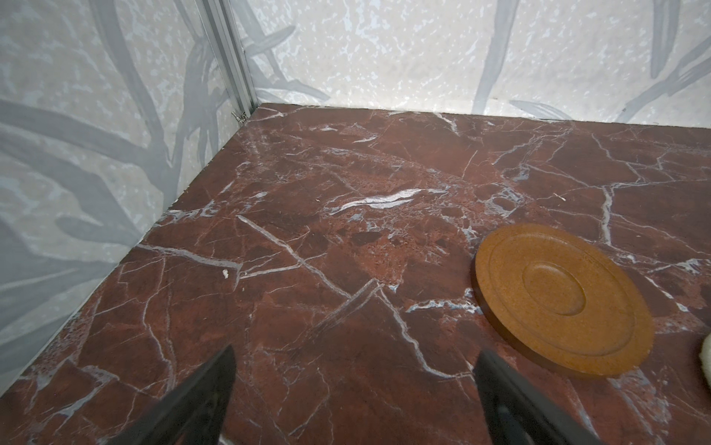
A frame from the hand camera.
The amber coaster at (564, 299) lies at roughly 7.0in from the camera.
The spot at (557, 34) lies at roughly 12.7in from the camera.
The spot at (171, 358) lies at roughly 6.6in from the camera.
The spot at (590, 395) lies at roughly 5.7in from the camera.
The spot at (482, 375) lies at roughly 3.5in from the camera.
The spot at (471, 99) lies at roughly 15.4in from the camera.
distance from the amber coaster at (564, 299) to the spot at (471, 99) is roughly 12.4in
